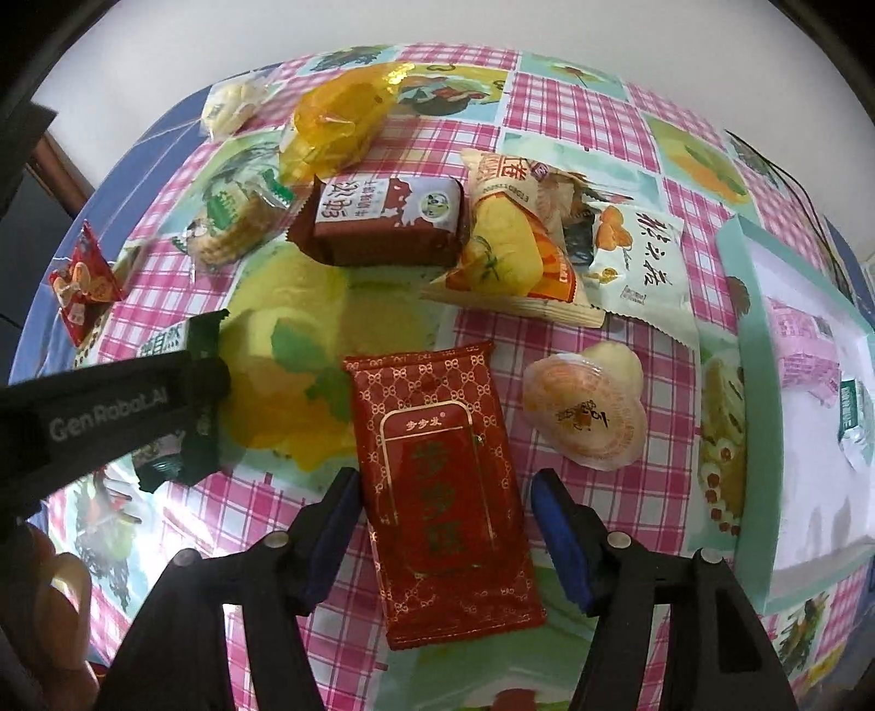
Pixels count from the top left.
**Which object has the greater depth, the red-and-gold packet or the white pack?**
The white pack.

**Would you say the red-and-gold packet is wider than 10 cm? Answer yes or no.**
No.

